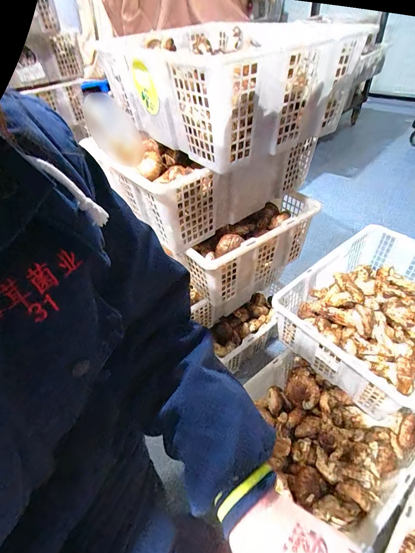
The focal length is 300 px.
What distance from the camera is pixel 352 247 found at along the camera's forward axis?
0.878 metres

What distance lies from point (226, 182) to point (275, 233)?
0.153 metres

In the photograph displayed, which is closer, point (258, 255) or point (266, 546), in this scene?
point (266, 546)

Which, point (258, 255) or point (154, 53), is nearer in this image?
point (154, 53)

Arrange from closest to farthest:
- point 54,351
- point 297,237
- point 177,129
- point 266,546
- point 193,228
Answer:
point 54,351, point 266,546, point 177,129, point 193,228, point 297,237

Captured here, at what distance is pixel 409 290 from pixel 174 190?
0.748 metres

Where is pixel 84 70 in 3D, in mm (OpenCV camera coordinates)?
(-498, -834, 1201)

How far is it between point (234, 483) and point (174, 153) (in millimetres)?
599

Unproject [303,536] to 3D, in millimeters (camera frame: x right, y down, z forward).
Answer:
(82, 222, 253)

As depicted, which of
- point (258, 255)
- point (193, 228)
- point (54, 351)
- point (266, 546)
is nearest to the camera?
point (54, 351)

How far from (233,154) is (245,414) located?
38.1cm

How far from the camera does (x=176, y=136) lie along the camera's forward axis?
1.809 feet

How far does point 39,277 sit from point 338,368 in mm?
644

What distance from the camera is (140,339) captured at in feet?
1.120

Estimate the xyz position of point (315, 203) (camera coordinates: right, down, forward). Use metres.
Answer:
(0.264, -0.178, 0.726)

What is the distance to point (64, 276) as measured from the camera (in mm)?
218

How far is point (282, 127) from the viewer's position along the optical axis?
49.5 centimetres

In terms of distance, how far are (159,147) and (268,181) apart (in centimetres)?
29.1

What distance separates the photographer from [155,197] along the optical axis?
0.520 metres

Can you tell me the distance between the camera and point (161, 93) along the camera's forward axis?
0.511 meters

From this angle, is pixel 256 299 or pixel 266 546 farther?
pixel 256 299

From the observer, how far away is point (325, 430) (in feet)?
2.198

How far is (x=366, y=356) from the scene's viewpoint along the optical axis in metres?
0.658
